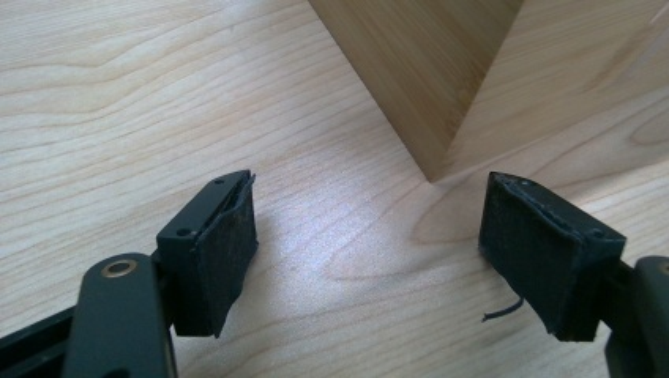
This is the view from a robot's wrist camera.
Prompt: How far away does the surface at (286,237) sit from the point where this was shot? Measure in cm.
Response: The surface at (286,237) sits about 10.4 cm away.

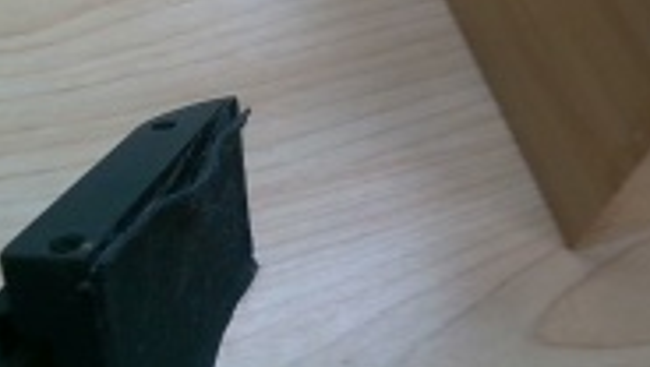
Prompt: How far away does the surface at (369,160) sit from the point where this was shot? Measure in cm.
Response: The surface at (369,160) sits about 16.2 cm away.

